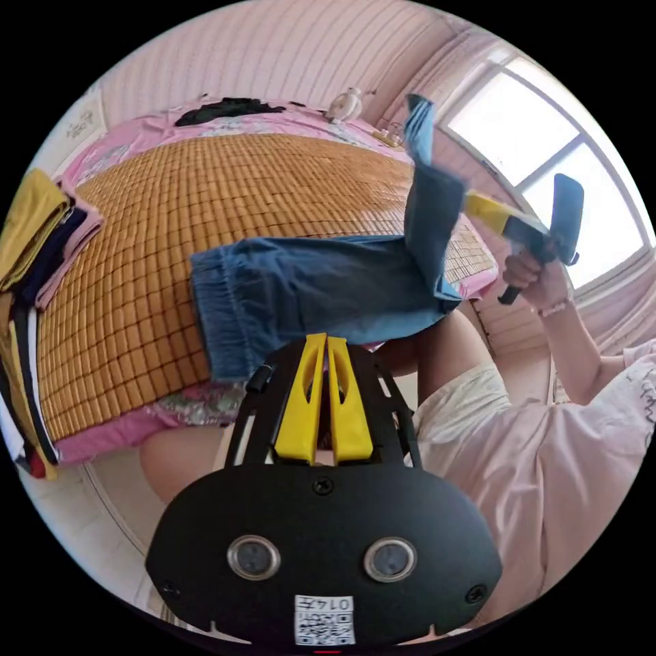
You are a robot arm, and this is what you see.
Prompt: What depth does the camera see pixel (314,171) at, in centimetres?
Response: The camera is 54.9 cm from pixel (314,171).

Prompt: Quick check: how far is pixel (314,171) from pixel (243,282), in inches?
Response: 23.1 in

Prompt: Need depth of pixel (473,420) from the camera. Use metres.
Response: It's about 0.287 m away.

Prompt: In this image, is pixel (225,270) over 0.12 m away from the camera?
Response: Yes.

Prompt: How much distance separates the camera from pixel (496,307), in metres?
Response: It's roughly 1.605 m from the lens.

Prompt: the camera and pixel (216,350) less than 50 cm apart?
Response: Yes.

